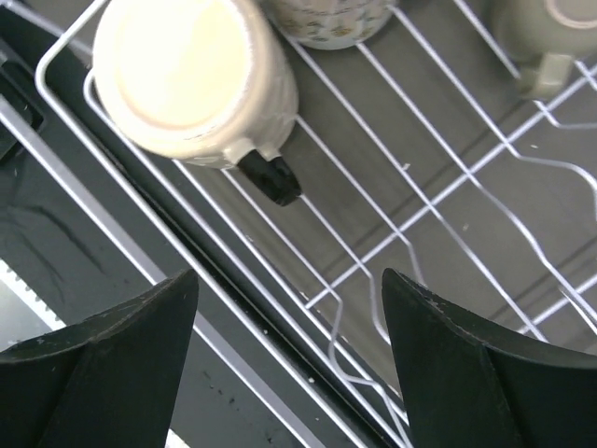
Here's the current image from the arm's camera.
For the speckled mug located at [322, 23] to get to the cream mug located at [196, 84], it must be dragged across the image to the left.
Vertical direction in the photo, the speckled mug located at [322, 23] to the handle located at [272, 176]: down.
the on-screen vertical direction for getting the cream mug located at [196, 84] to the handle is down
